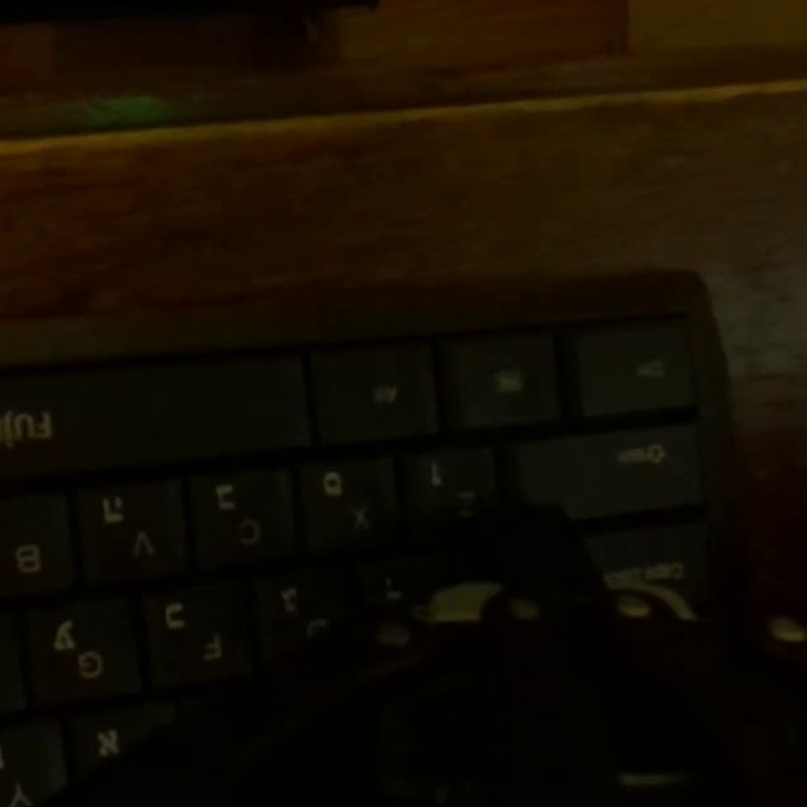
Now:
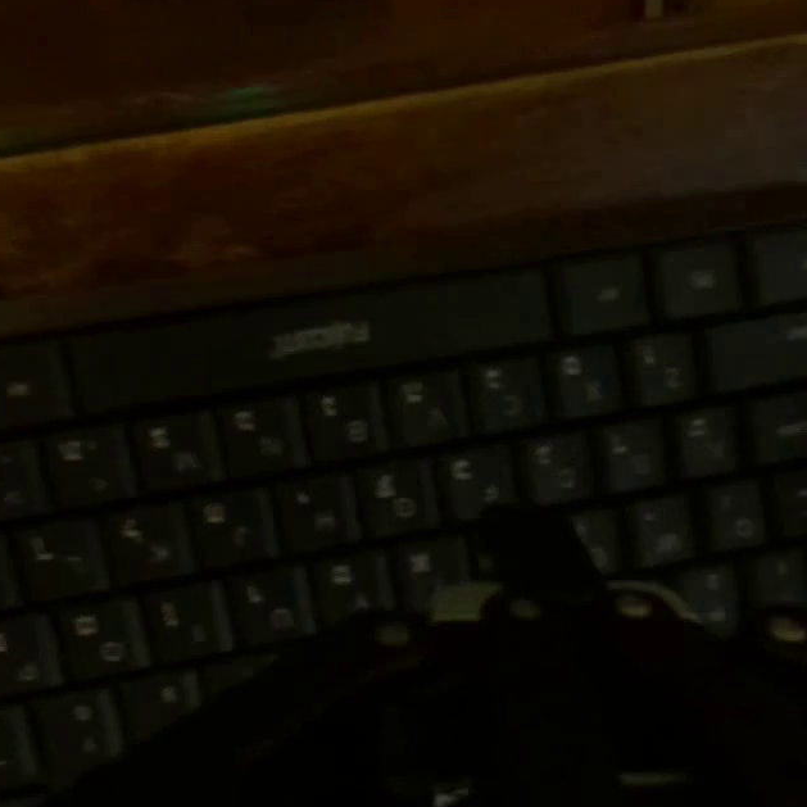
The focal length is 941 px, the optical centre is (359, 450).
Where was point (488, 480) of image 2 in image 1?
[209, 630]
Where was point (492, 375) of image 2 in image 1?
[223, 491]
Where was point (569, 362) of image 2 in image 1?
[329, 479]
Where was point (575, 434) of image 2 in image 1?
[333, 573]
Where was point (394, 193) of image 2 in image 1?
[122, 250]
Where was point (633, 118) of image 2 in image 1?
[437, 177]
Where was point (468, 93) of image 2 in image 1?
[223, 131]
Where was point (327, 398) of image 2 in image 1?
out of view
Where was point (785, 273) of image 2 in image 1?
[620, 381]
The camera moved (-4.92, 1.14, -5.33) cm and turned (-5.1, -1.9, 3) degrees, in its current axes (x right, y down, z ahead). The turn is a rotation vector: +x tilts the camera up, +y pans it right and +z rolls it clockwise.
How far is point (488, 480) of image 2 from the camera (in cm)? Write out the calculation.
Same point in image 1: (209, 630)
Lens distortion: small
Without the rotation = (209, 630) rotated by (5.1, 1.9, -3) degrees = (250, 550)
Disparity in x = 250 - 488 = -238 px
Pixels from centre = 250 - 359 = -109 px
Depth = (focal length · move right - pixels from centre · move ahead) / disparity = (941 · (-4.92) - (-109) · (-5.33)) / (-238) = (-4629.72 - 580.97) / (-238) = -5210.69 / (-238) = 21.9 cm
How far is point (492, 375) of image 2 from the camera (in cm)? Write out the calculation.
Same point in image 1: (223, 491)
Lens distortion: small
Without the rotation = (223, 491) rotated by (5.1, 1.9, -3) degrees = (255, 413)
Disparity in x = 255 - 492 = -237 px
Pixels from centre = 255 - 359 = -104 px
Depth = (focal length · move right - pixels from centre · move ahead) / disparity = (941 · (-4.92) - (-104) · (-5.33)) / (-237) = (-4629.72 - 554.32) / (-237) = -5184.04 / (-237) = 21.9 cm
